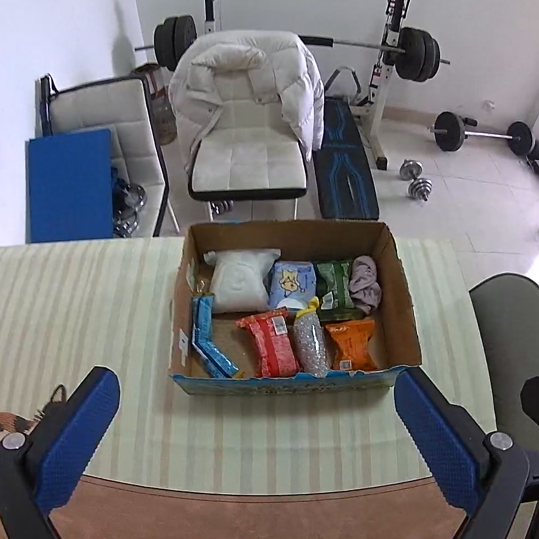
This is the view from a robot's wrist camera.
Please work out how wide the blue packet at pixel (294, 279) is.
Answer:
7.7 centimeters, roughly.
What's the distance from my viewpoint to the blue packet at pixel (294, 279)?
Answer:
Approximately 57.6 centimeters.
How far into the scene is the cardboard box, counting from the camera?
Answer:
57.2 centimeters.
